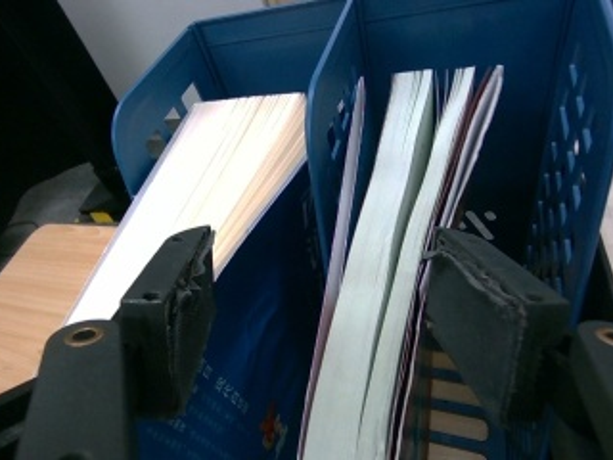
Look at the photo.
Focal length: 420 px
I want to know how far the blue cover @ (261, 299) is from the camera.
It's about 17.0 centimeters away.
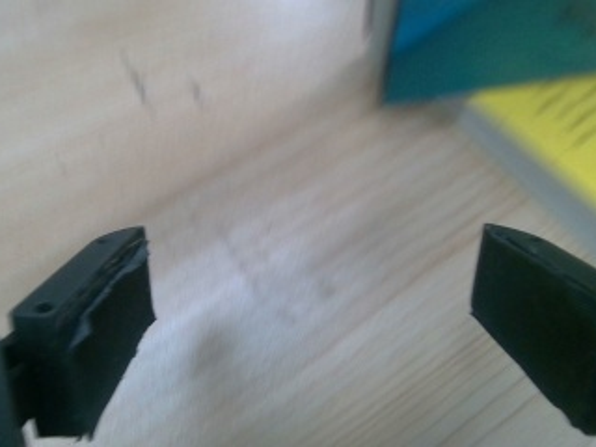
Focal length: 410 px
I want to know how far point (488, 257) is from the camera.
It's about 9.3 centimeters away.
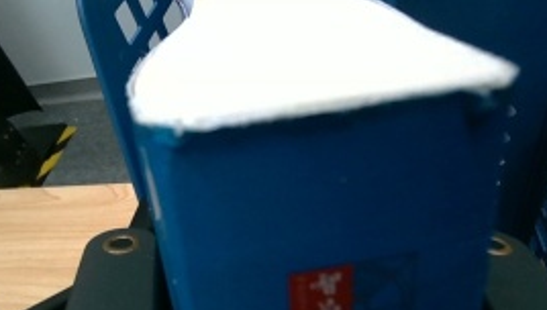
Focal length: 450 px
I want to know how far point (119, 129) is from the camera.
It's about 13.6 centimeters away.
